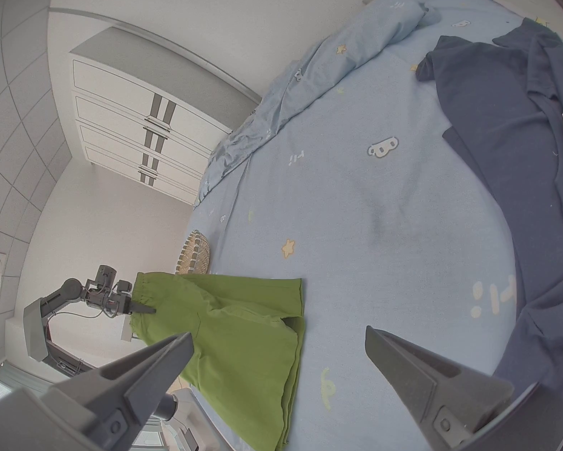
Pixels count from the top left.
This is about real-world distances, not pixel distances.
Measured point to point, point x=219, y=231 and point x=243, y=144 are 15.8 inches apart.
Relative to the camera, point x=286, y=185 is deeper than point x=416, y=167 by 9.0 inches.
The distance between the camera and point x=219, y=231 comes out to 27.2 inches.
